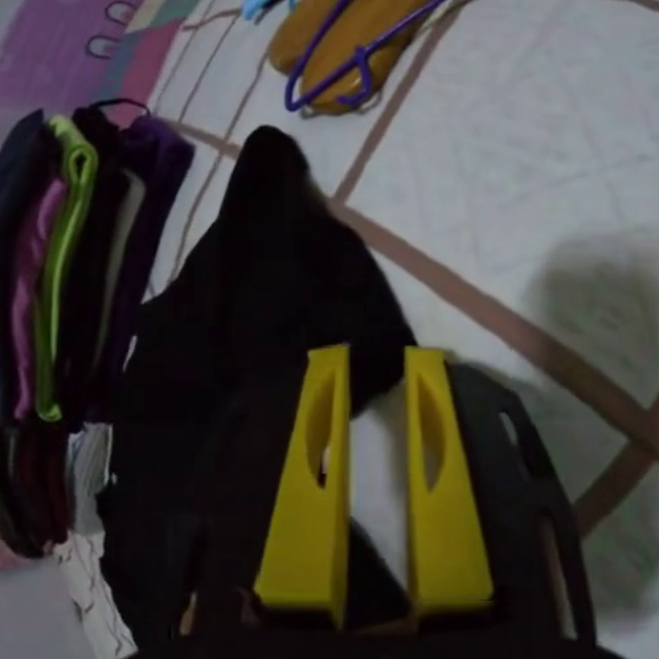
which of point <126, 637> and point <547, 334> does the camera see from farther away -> point <126, 637>
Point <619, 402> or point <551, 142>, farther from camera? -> point <551, 142>
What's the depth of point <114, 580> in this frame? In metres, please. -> 0.403
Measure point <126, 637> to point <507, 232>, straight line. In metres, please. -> 0.834
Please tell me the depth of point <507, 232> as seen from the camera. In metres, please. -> 0.122
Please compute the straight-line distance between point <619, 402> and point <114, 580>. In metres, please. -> 0.607
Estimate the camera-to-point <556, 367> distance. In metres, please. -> 0.103
